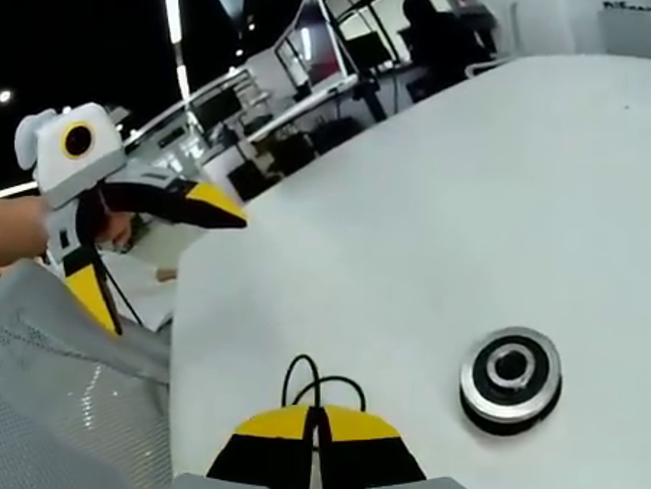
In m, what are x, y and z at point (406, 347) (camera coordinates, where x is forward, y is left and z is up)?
(0.149, -0.043, -0.053)

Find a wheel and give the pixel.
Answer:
[512, 377]

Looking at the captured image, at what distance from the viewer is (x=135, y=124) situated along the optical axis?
3.037m

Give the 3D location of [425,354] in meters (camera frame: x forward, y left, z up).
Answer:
(0.140, -0.050, -0.055)

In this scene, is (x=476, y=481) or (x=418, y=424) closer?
(x=476, y=481)

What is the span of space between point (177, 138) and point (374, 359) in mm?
3806

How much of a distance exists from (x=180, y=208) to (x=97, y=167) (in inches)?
3.13

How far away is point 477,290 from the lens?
0.154m

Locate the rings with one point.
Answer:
[321, 391]

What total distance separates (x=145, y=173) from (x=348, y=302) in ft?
0.597

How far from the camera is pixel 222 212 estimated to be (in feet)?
0.649

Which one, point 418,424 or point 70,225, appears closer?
point 418,424

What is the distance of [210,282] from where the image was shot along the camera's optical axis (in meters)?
0.333

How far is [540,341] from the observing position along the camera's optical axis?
93 mm

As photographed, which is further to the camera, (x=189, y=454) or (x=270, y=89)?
(x=270, y=89)

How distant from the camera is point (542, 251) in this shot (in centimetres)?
14.8

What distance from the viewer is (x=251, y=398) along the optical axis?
0.167 m

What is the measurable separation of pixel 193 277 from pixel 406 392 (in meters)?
0.325

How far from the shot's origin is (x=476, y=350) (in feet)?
0.360
